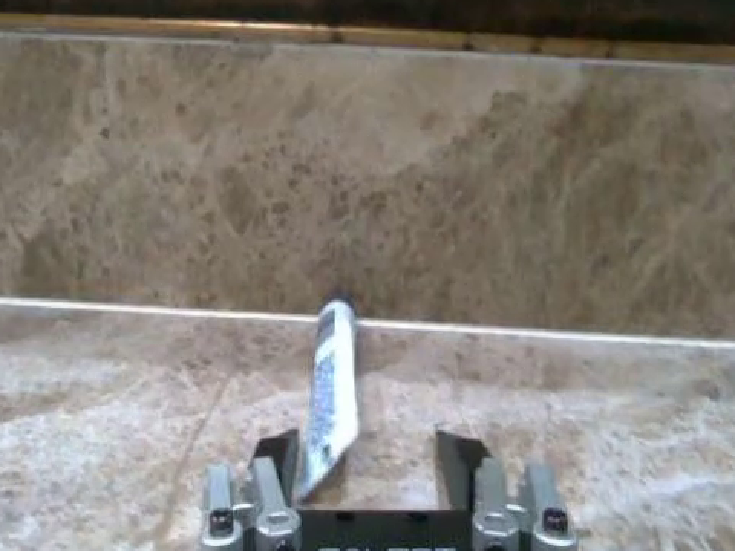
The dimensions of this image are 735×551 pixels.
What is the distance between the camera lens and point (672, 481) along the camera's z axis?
0.220 metres

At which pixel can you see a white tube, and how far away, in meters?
(329, 403), 0.218 meters

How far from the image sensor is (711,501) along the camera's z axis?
215 mm

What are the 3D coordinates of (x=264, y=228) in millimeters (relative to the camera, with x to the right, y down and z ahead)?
(-59, -20, 282)

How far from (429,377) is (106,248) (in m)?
0.196

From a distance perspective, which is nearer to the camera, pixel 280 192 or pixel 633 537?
pixel 633 537

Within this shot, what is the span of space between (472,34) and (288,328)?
156 mm

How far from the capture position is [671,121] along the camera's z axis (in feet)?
0.843

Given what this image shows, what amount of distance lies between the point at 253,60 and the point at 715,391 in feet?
0.887

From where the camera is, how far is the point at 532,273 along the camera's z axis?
0.277m

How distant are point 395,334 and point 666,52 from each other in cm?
17.4

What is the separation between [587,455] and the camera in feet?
0.746

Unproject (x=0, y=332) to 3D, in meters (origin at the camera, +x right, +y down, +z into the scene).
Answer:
(-0.213, 0.025, 0.276)

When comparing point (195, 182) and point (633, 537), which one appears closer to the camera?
point (633, 537)

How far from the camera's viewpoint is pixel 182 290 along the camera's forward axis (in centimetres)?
29.4

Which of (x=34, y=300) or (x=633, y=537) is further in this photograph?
(x=34, y=300)

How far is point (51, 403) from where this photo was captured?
238 millimetres

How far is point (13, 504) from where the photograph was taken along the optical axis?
19.4 centimetres
